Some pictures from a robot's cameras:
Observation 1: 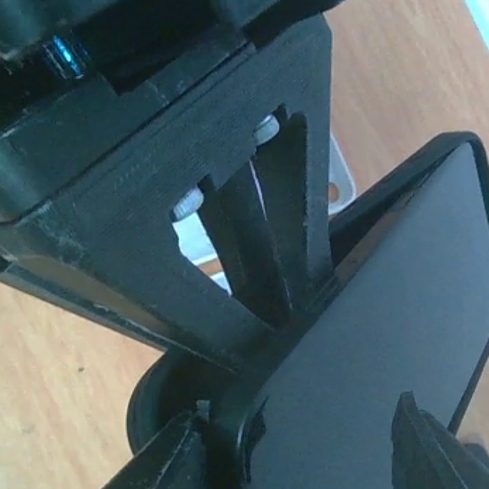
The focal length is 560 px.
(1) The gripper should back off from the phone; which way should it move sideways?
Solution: left
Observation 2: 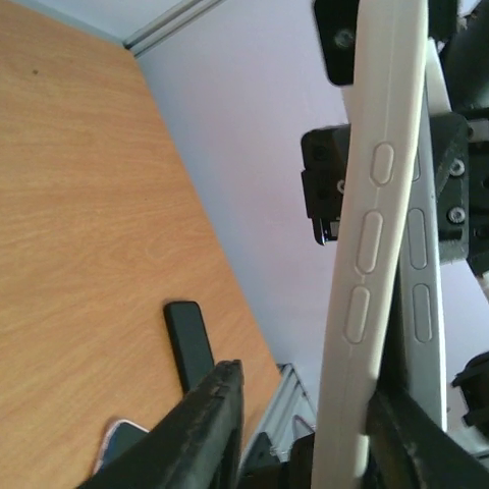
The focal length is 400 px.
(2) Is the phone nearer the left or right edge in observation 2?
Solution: left
